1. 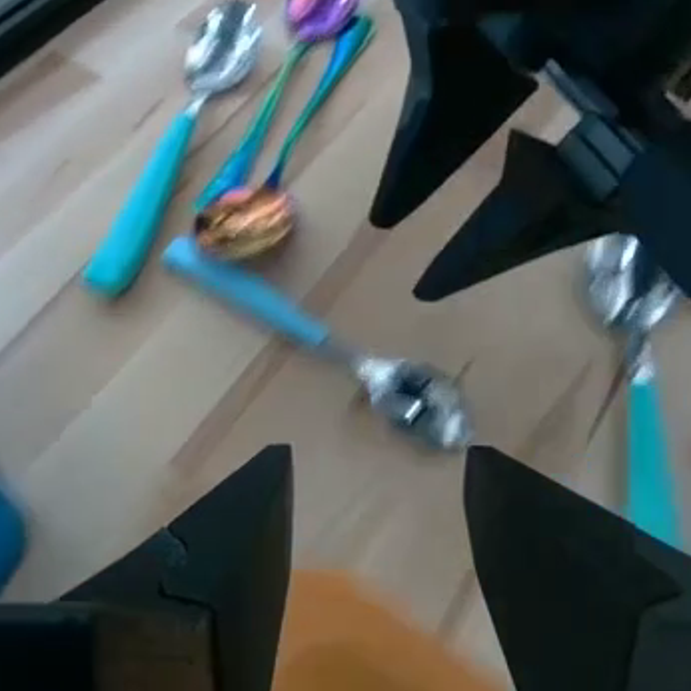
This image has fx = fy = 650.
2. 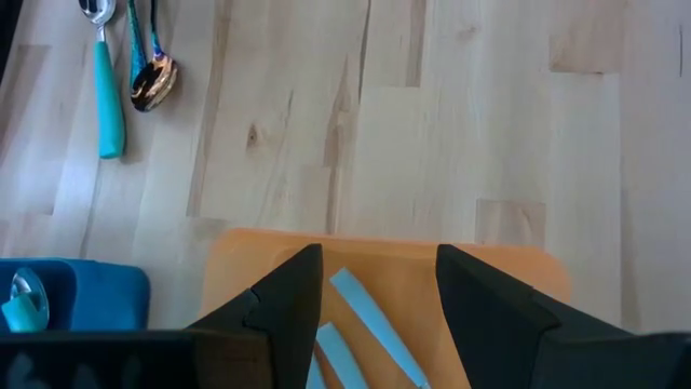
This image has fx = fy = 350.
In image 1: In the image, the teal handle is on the left.
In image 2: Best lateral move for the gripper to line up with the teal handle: left.
